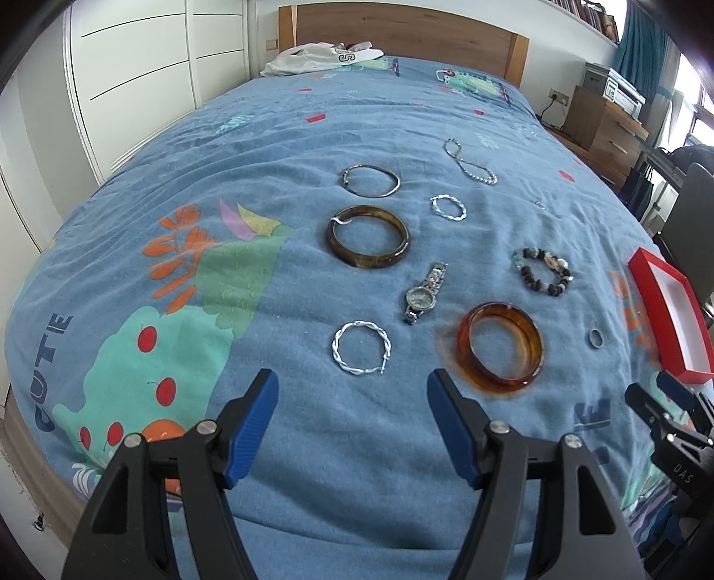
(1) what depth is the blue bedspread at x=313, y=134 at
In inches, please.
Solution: 14.6
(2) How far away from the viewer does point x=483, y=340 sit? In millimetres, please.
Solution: 193
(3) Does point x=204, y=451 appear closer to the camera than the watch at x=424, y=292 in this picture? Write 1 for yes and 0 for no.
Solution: 1
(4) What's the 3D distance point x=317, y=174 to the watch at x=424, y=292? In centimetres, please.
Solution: 19.4
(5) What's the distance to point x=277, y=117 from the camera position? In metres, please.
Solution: 0.435
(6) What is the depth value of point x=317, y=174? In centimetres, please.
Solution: 30.0
